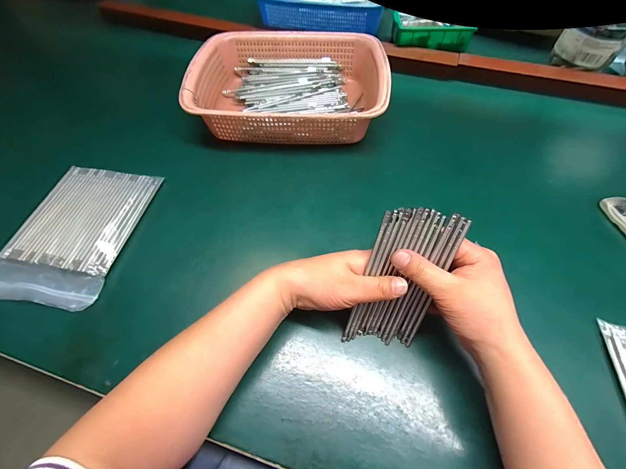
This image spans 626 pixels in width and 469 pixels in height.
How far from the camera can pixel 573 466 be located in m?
0.181

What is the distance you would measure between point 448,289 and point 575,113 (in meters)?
0.552

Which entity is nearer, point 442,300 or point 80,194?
point 442,300

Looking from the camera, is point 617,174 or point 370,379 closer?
point 370,379

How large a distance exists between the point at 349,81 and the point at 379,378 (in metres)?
0.488

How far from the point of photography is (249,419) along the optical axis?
0.259m

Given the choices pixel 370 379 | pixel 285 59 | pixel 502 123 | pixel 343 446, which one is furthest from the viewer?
pixel 502 123

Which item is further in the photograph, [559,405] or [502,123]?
[502,123]

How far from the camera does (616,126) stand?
1.671ft

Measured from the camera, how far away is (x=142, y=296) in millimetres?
330

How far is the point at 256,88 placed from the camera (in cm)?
49.3

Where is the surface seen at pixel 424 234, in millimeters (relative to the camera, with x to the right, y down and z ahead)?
(93, 0, 237)

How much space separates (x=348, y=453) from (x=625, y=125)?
0.696m

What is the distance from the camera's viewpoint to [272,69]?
0.511 m

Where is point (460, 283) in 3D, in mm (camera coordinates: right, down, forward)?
(117, 39, 224)

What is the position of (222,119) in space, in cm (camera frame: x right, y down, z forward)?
(-12.6, -16.2, 40.0)

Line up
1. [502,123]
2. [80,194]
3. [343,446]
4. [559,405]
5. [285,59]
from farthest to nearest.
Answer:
[502,123]
[285,59]
[80,194]
[343,446]
[559,405]

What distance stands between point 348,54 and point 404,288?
44.7 cm

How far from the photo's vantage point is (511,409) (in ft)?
0.667

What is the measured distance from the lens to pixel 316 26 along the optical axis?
61.9 centimetres

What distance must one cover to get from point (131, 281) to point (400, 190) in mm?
365

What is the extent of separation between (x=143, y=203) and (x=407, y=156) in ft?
1.287

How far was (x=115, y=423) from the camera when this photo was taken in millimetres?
207
